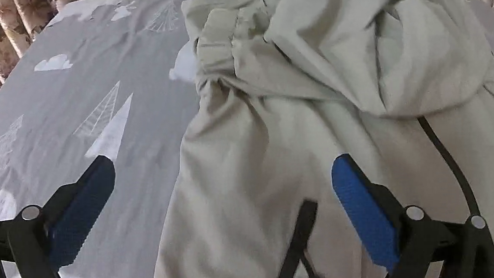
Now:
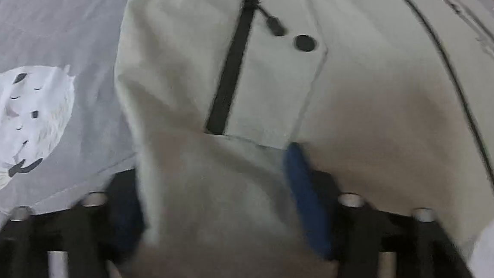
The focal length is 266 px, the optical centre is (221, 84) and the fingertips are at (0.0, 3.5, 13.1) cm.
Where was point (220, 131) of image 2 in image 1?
out of view
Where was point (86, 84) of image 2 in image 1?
out of view
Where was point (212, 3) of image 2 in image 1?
[255, 257]
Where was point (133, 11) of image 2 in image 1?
[167, 262]
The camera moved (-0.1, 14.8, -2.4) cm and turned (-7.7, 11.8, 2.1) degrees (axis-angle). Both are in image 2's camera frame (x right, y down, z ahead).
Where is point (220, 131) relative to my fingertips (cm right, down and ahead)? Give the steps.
Same point in image 1: out of view, so can't triangulate
Estimated depth ~ 13.2 cm
Right of the camera = (x - centre x) * depth / focal length = (220 - 221) * 13.2 / 266 = 0.0 cm
Down from the camera = (y - centre y) * depth / focal length = (131 - 84) * 13.2 / 266 = 2.3 cm
Offset = (right, down, depth) - fingertips = (0.0, 2.3, 13.2) - (0.0, 3.5, 13.1) = (0.0, -1.2, 0.1) cm
Between the fingers? maybe
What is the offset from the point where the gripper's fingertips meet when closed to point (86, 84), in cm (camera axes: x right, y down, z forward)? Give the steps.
Same point in image 1: out of view, so can't triangulate
Estimated depth ~ 14.9 cm
Right of the camera ~ -8.3 cm
Down from the camera ~ 0.0 cm
Offset = (right, down, depth) - fingertips = (-8.3, 0.0, 14.9) - (0.0, 3.5, 13.1) = (-8.3, -3.5, 1.8) cm
Between the fingers? no
